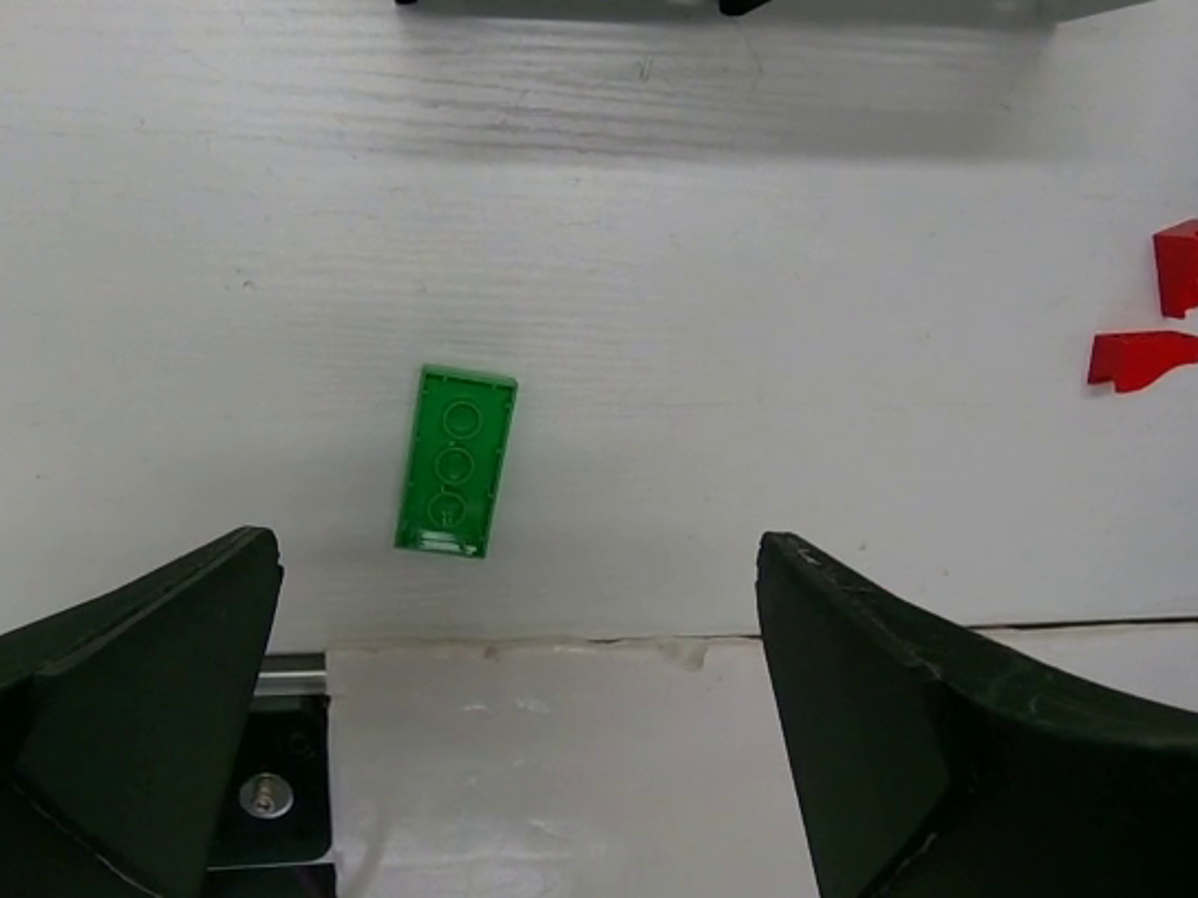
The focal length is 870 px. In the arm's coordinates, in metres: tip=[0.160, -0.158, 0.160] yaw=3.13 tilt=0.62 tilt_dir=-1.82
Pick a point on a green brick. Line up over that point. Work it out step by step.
Green brick: pixel (464, 409)
Spot straight below the gripper: (458, 381)
Error right in the image ≈ 0.002 m
Error up in the image ≈ -0.010 m
Image right, in the arm's axes = (cos(yaw), sin(yaw)) = (cos(3.13), sin(3.13)) = (-1.000, 0.012)
Image up, in the arm's axes = (-sin(yaw), cos(yaw)) = (-0.012, -1.000)
Move = error right · image right + error up · image up = 0.002 · (-1.000, 0.012) + (-0.010) · (-0.012, -1.000) = (-0.002, 0.010) m
New position = tip + move = (0.160, -0.158) + (-0.002, 0.010) = (0.158, -0.148) m
Length of the move = √((-0.002)² + 0.010²) = 0.010 m
Already lined up (within 0.02 m)? 0.010 < 0.02, so yes
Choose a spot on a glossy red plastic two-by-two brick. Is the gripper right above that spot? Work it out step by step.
Glossy red plastic two-by-two brick: pixel (1126, 360)
Spot straight below the gripper: (458, 381)
Error right in the image ≈ 0.239 m
Error up in the image ≈ 0.003 m
Image right, in the arm's axes = (cos(yaw), sin(yaw)) = (cos(3.13), sin(3.13)) = (-1.000, 0.012)
Image up, in the arm's axes = (-sin(yaw), cos(yaw)) = (-0.012, -1.000)
Move = error right · image right + error up · image up = 0.239 · (-1.000, 0.012) + 0.003 · (-0.012, -1.000) = (-0.239, 0.000) m
New position = tip + move = (0.160, -0.158) + (-0.239, 0.000) = (-0.079, -0.158) m
Length of the move = √((-0.239)² + 0.000²) = 0.239 m
Lined up (within 0.02 m)? 0.239 ≥ 0.02, so no
